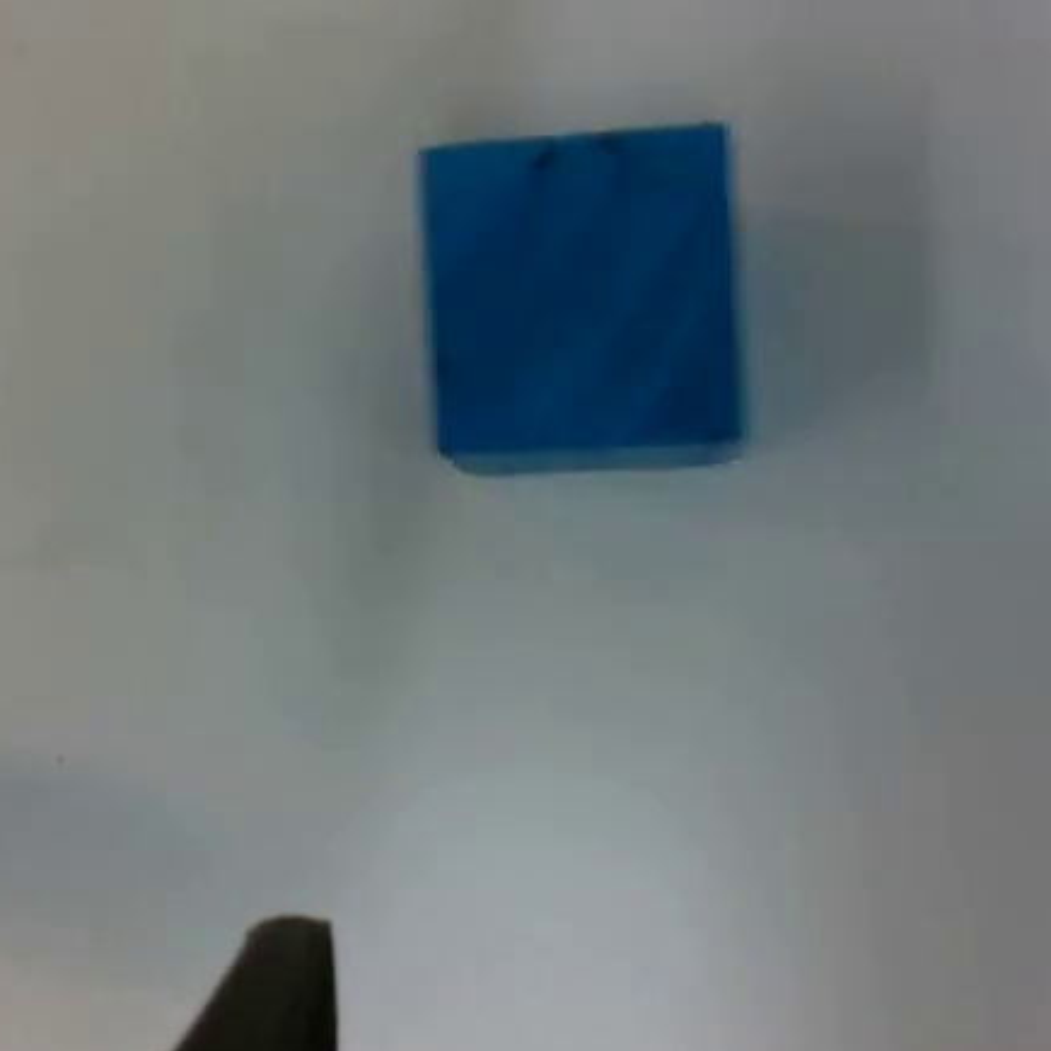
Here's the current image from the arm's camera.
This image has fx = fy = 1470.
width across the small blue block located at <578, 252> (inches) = 1.8
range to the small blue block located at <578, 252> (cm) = 23.2
